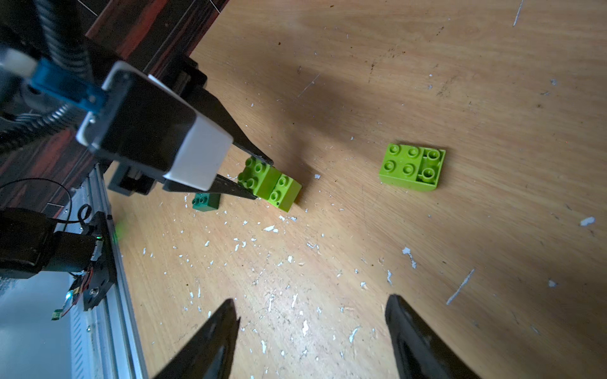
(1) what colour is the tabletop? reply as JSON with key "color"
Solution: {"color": "brown"}
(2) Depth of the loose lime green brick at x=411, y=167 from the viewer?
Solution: 7.2 inches
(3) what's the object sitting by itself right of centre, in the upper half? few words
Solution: lime green toy building brick
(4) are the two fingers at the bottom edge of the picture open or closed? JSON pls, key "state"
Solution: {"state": "open"}
